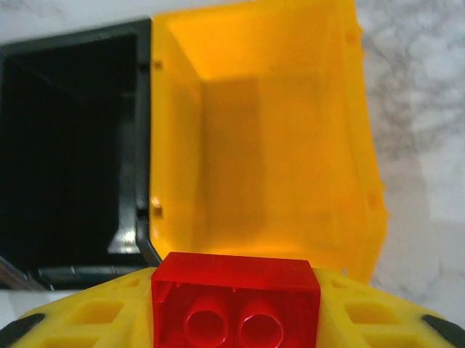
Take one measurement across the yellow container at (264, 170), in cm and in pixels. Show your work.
True size ≈ 12.0 cm
Edge pixels: (152, 139), (371, 141)
Apparent size = √((371 − 152)² + (141 − 139)²) = 219 px
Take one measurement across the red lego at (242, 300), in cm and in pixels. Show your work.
True size ≈ 4.1 cm
Edge pixels: (152, 300), (319, 300)
Apparent size = 319 − 152 = 167 px
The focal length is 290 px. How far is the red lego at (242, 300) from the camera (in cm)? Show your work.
Distance = focal length × true size ÷ apparent size = 290 × 4.1 ÷ 167 = 7.1 cm
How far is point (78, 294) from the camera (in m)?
0.07
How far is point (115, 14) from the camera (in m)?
0.28
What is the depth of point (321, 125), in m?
0.22
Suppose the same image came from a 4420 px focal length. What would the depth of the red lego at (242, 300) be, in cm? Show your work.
Distance = focal length × true size ÷ apparent size = 4420 × 4.1 ÷ 167 = 108.5 cm
